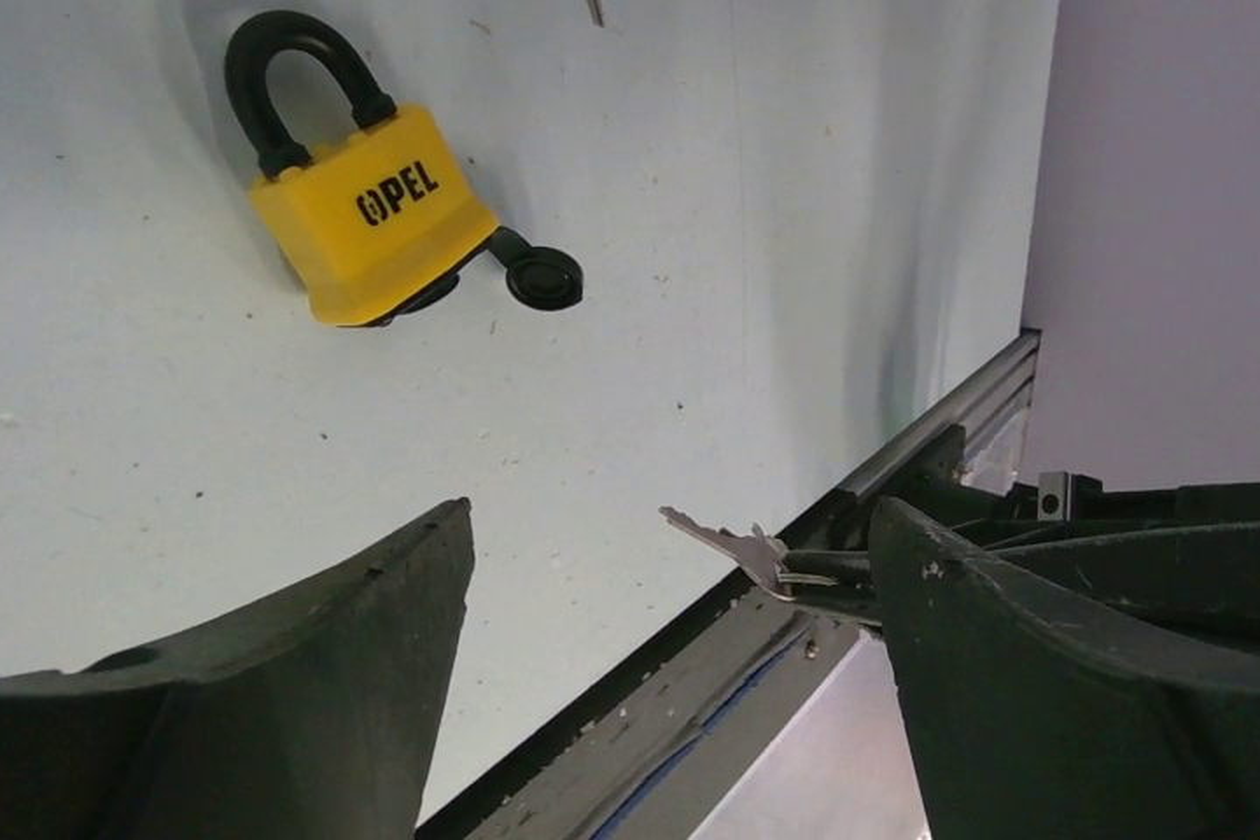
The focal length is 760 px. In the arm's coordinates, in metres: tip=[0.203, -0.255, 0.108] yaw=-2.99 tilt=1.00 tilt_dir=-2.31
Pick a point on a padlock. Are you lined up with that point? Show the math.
Padlock: at (375, 217)
Spot straight below the gripper: (389, 417)
Offset right in the picture ≈ -0.014 m
Offset up in the picture ≈ 0.056 m
Picture right, in the arm's axes = (cos(yaw), sin(yaw)) = (cos(-2.99), sin(-2.99)) = (-0.989, -0.151)
Picture up, in the arm's axes = (-sin(yaw), cos(yaw)) = (0.151, -0.989)
Move = offset right × picture right + offset up × picture up = -0.014 × (-0.989, -0.151) + 0.056 × (0.151, -0.989) = (0.022, -0.053) m
Goal = tip + move = (0.203, -0.255) + (0.022, -0.053) = (0.225, -0.308) m
Length of the move = √(0.022² + (-0.053)²) = 0.057 m
Lined up (within 0.02 m)? 0.057 ≥ 0.02, so no
